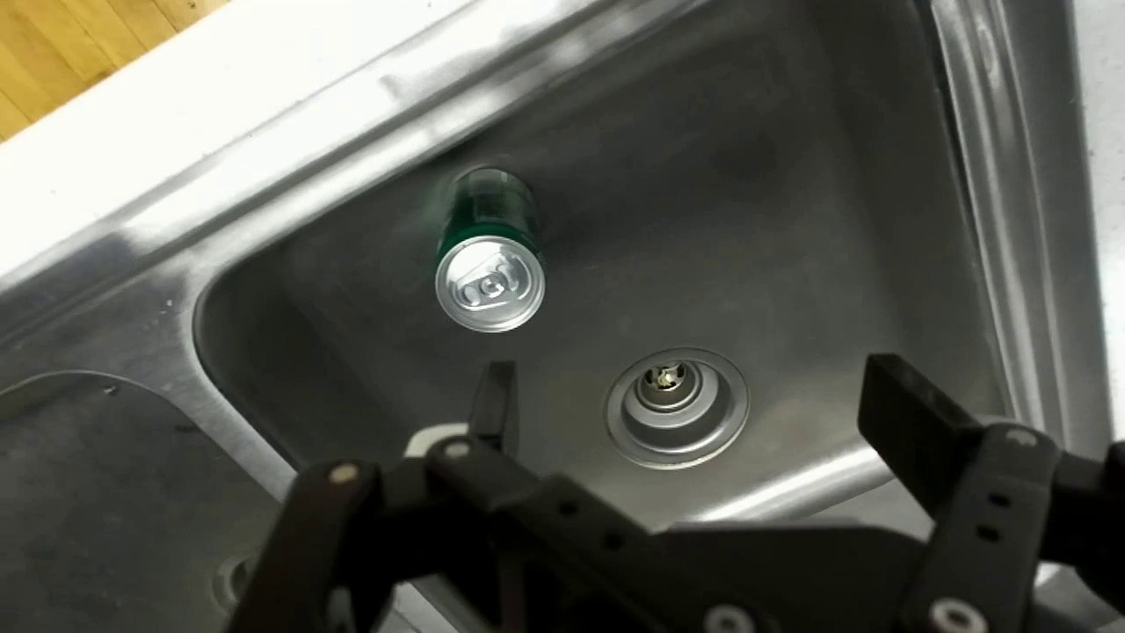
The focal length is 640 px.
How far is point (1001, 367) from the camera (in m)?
0.343
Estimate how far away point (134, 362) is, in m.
0.301
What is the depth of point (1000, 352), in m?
0.338
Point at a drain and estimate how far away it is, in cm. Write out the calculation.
Location: (678, 407)
Edges: (606, 408), (748, 408)
Size in the image = 748 - 606 = 142 px
True size ≈ 11.2 cm
Depth = focal length · true size / size in the image = 640 · 11.2 / 142 = 50.5 cm
